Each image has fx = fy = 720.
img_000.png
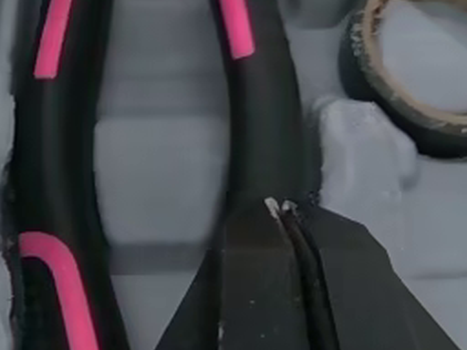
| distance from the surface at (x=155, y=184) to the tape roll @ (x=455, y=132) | 2.2 in |
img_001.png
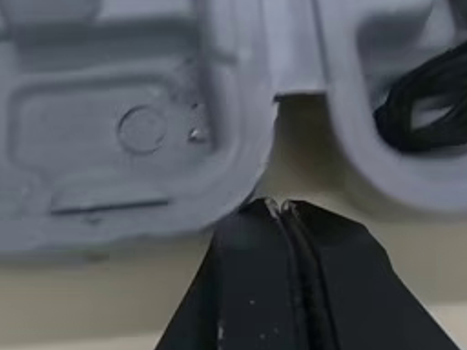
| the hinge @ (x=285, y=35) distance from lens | 3.9 in |
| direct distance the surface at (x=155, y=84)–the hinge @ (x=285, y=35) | 0.9 in |
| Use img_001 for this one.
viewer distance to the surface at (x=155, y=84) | 4.3 in |
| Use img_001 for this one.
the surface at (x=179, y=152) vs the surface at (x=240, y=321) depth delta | 1.5 in |
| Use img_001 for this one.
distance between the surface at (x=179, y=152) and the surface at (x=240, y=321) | 1.7 in |
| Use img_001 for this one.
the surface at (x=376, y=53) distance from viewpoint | 4.3 in |
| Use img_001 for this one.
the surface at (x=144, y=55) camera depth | 4.3 in |
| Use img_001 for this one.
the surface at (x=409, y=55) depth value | 4.3 in |
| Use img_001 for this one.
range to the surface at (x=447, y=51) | 4.3 in |
